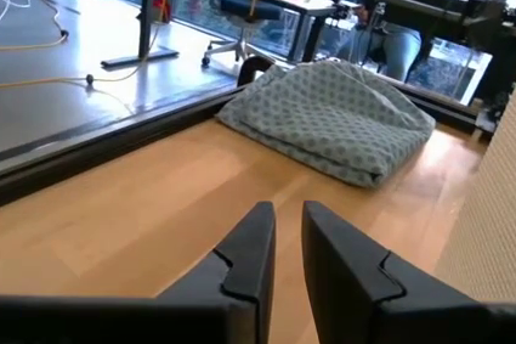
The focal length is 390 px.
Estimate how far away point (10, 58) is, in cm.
264.9
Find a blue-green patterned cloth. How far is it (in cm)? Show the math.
Position in the image: (333, 123)
Opposite edges: (256, 79), (414, 154)
Apparent size = sqrt((414 - 256)^2 + (154 - 79)^2) = 175 px
Actual size ≈ 24.5 cm
Depth = focal length * actual size / apparent size = 390 * 24.5 / 175 = 54.6 cm
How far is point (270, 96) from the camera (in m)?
0.51
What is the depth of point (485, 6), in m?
0.49
